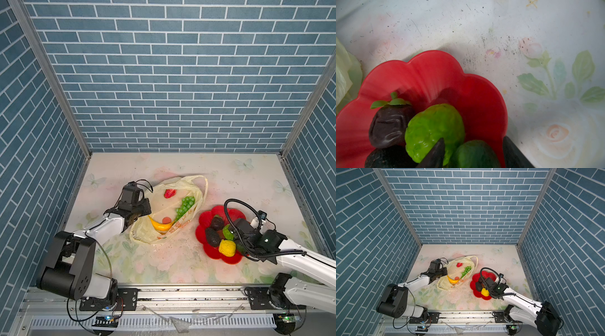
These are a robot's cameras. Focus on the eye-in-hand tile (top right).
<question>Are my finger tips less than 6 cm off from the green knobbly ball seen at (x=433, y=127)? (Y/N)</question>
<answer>Y</answer>
